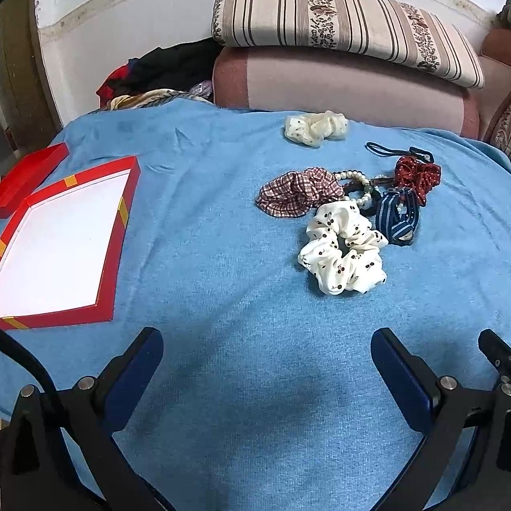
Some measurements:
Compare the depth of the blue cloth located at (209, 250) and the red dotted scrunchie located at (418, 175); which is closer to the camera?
The blue cloth.
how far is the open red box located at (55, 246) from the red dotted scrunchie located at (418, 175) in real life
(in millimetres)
Around 495 millimetres.
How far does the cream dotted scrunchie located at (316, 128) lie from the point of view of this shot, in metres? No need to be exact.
Around 0.37 metres.
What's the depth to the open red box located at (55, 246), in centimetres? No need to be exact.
Around 23 centimetres.
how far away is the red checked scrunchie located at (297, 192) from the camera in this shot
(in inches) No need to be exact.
Around 10 inches.
